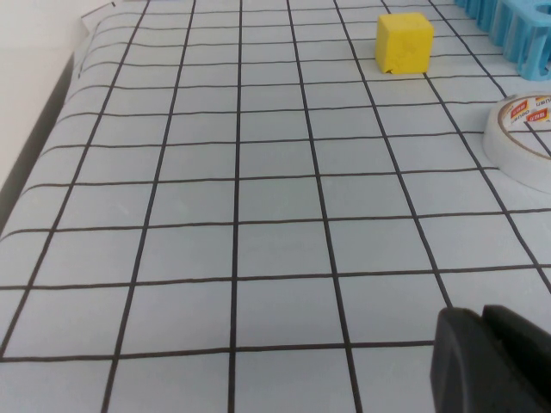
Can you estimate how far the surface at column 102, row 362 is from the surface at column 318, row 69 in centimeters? 31.1 cm
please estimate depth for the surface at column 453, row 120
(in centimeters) 37.5 cm
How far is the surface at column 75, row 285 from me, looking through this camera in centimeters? 25.9 cm
